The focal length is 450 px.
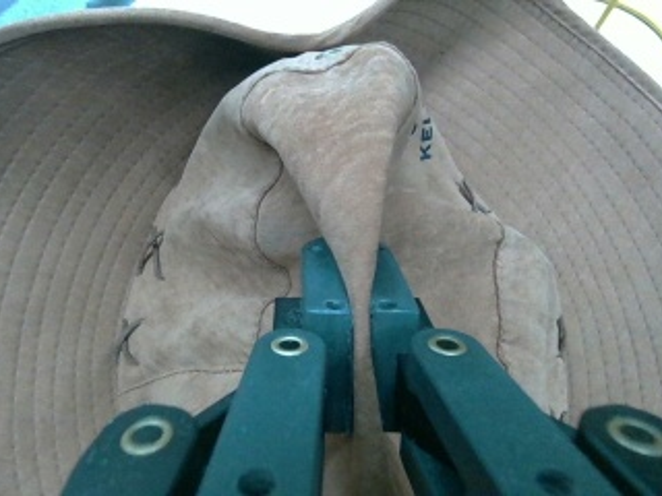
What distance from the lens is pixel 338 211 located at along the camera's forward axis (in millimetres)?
97

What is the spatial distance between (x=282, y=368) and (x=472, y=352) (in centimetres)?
3.1

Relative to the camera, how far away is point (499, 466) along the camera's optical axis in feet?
0.171

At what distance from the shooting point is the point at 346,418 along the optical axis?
0.083 m

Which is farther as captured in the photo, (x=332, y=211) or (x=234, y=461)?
(x=332, y=211)

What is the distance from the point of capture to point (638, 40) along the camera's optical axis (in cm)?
37.5

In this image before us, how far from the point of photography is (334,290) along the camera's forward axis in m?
0.091

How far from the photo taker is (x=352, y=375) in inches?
3.31

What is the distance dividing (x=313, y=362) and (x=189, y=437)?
0.022 m

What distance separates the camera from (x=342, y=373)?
0.273ft

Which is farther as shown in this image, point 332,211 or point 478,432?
point 332,211

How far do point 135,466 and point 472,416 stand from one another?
0.140 feet

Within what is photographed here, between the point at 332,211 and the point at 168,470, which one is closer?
the point at 168,470

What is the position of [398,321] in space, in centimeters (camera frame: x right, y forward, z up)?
(1.2, 8.4, -1.4)

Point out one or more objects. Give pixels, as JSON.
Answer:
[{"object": "stitched brim", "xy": [13, 311]}]

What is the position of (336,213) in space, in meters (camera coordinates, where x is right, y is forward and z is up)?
(0.001, 0.097, 0.007)

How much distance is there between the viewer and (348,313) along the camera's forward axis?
0.085 metres
